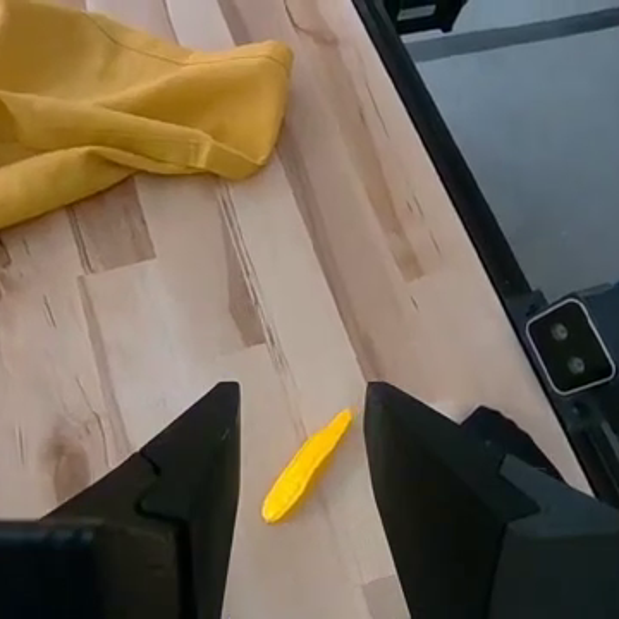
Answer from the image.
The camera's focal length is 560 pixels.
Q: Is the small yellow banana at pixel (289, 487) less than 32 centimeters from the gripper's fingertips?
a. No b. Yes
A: b
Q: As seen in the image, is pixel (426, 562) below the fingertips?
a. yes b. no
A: a
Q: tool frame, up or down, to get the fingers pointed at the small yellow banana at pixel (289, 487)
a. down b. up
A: a
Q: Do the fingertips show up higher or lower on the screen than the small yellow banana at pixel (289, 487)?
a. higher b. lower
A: a
